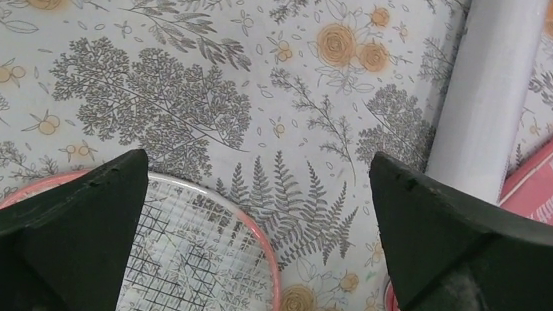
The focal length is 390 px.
Q: Estimate the camera's range to the racket seen at column 201, row 283.
(A) 318 mm (B) 150 mm
A: A
Q: How far does the smooth rigid white tube seen at column 498, row 46 sit from the gripper fingertips?
(A) 164 mm (B) 306 mm (C) 571 mm
A: B
Q: What's the straight-line gap from fingertip to the pink cover seen at column 541, row 191?
(A) 898 mm (B) 412 mm
A: B
Q: In the photo, does the racket seen at column 201, row 283 appear to the left of the hand?
(A) No (B) Yes
A: B
